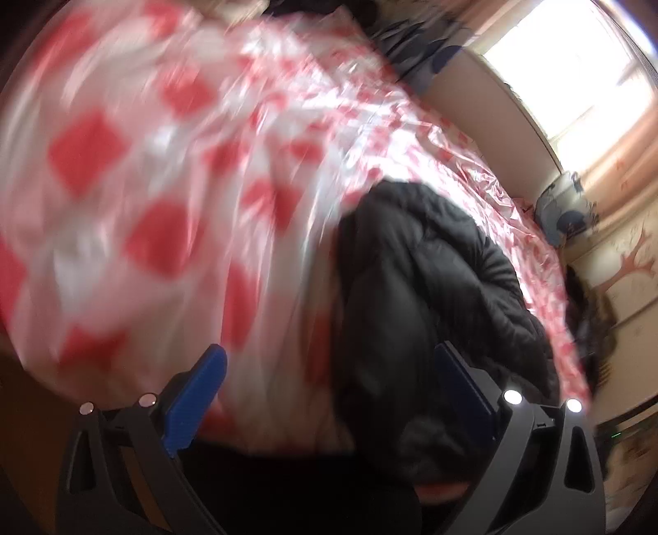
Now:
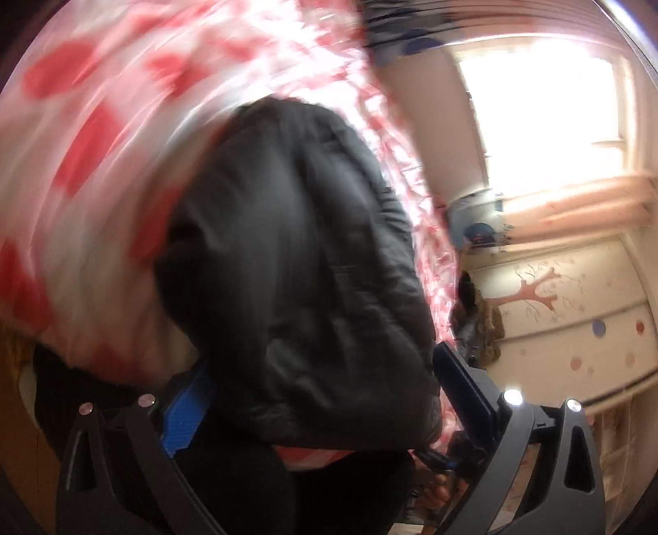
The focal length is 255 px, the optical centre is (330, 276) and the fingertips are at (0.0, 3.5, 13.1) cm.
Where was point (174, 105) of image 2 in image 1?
[288, 241]
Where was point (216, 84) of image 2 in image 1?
[311, 200]
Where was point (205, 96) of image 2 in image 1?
[308, 218]
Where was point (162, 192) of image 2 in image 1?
[313, 322]
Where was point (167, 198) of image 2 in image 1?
[320, 326]
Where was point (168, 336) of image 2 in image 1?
[342, 428]
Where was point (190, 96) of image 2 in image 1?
[297, 227]
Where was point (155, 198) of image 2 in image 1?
[310, 329]
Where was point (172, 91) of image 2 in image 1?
[276, 223]
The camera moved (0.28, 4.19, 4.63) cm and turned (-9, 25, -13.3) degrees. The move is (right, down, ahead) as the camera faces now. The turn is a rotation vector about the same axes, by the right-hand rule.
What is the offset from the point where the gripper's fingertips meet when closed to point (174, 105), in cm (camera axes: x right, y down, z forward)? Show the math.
In image 1: (288, 241)
Lens distortion: too large to triangulate
Depth by eye: about 12.1 cm
Right of the camera: about -10.9 cm
Down from the camera: about -11.9 cm
From the fingertips = (right, down, depth) - fingertips = (-10.9, -11.9, 12.1) - (0.0, 3.5, 13.1) = (-10.9, -15.4, -1.0) cm
Would closing now pinch that exact spot? no
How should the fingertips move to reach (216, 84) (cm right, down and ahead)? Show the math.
In image 1: (311, 200)
Lens distortion: too large to triangulate
Depth by eye: about 15.6 cm
Right of the camera: about -9.9 cm
Down from the camera: about -16.7 cm
From the fingertips = (right, down, depth) - fingertips = (-9.9, -16.7, 15.6) - (0.0, 3.5, 13.1) = (-9.9, -20.2, 2.5) cm
Would closing now pinch that exact spot? no
